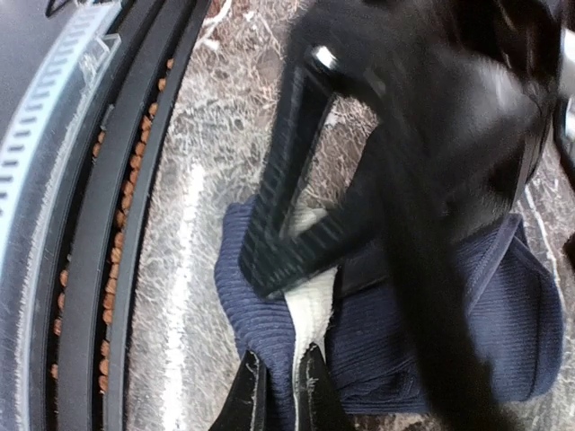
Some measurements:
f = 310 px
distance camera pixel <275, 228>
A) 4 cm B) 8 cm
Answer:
B)
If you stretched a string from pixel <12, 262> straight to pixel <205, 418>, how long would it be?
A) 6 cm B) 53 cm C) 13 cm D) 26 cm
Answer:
C)
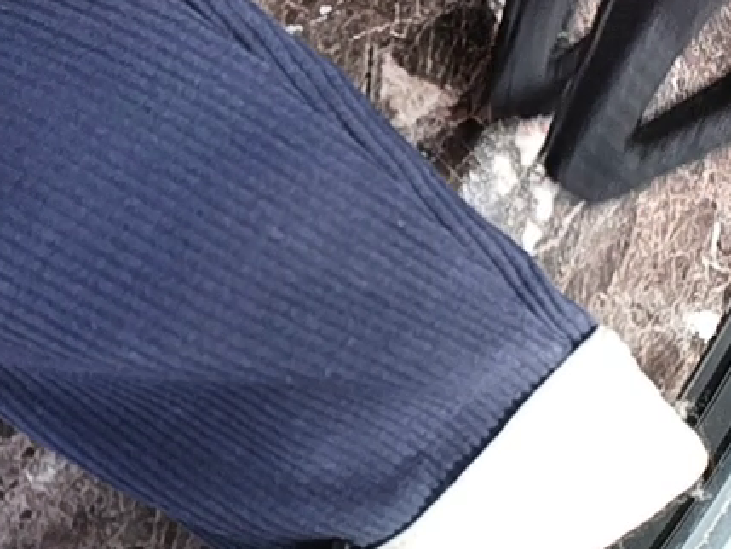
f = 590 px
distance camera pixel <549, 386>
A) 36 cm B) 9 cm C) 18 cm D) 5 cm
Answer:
B)
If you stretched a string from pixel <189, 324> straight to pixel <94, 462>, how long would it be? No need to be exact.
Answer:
3 cm.
